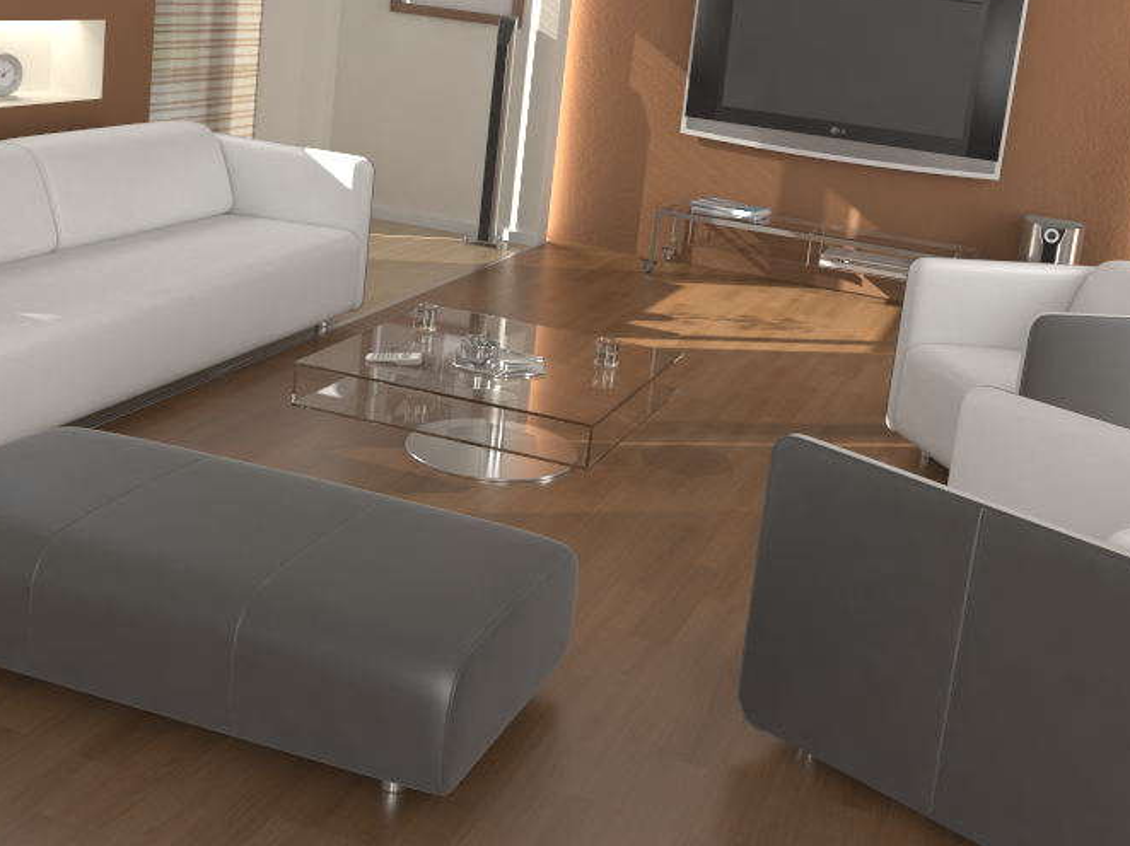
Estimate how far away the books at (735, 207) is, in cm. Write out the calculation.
Endpoints: (690, 201), (769, 215)
Physical size ≈ 39.6 cm
Size in pixels = √((769 - 690)² + (215 - 201)²) = 80 px
Focal length ≈ 1510 px
Depth = focal length × physical size / size in pixels = 1510 × 39.6 / 80 = 747.5 cm
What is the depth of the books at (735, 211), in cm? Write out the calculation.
Endpoints: (691, 204), (769, 216)
Physical size ≈ 39.4 cm
Size in pixels = √((769 - 691)² + (216 - 204)²) = 79 px
Depth = focal length × physical size / size in pixels = 1510 × 39.4 / 79 = 753.1 cm
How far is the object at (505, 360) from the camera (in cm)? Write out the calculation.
Endpoints: (453, 361), (544, 364)
Physical size ≈ 27.0 cm
Size in pixels = √((544 - 453)² + (364 - 361)²) = 91 px
Depth = focal length × physical size / size in pixels = 1510 × 27.0 / 91 = 448.0 cm
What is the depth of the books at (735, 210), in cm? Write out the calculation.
Endpoints: (690, 203), (769, 216)
Physical size ≈ 39.7 cm
Size in pixels = √((769 - 690)² + (216 - 203)²) = 80 px
Depth = focal length × physical size / size in pixels = 1510 × 39.7 / 80 = 749.3 cm
